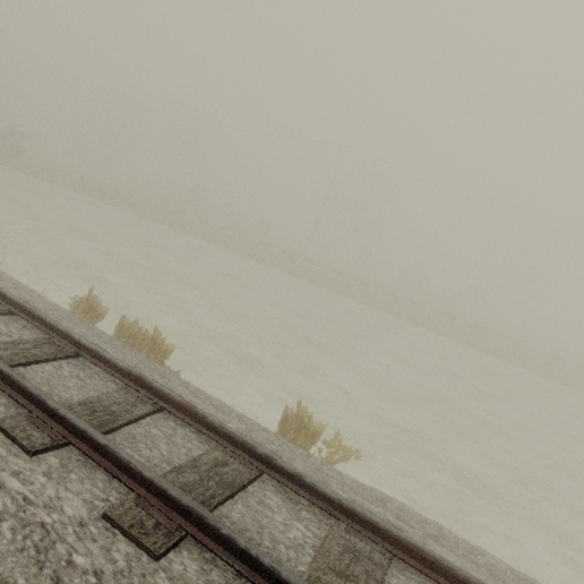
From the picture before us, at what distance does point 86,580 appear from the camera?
3.49 m

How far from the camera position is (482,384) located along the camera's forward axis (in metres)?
23.5

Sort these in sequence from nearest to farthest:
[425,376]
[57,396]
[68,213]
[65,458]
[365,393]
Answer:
[65,458] → [57,396] → [365,393] → [425,376] → [68,213]

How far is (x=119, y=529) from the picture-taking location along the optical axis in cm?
391

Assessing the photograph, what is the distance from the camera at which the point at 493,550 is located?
31.0ft

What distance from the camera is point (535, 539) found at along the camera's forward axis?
10616 millimetres

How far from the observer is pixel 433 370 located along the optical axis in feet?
73.6

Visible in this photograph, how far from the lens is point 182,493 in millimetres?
4308

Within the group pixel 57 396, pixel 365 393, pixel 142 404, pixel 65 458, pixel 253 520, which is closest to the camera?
pixel 65 458

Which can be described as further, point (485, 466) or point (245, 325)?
point (245, 325)

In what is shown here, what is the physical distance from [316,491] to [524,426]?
15333 mm

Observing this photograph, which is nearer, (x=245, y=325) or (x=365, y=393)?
(x=365, y=393)

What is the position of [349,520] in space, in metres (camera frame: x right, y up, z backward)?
(0.50, -2.18, -5.39)

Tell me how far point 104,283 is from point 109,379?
34.6ft

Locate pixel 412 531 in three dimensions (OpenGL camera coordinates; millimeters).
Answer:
(1211, -2492, -6020)

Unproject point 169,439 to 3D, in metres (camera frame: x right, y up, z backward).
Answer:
(-1.35, -1.56, -5.53)

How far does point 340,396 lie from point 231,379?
3.48 m

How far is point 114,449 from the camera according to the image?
176 inches

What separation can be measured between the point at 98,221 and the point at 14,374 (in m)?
25.2

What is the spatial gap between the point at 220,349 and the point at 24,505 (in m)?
10.3

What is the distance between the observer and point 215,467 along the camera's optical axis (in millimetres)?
5275

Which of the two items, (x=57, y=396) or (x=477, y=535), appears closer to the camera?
(x=57, y=396)
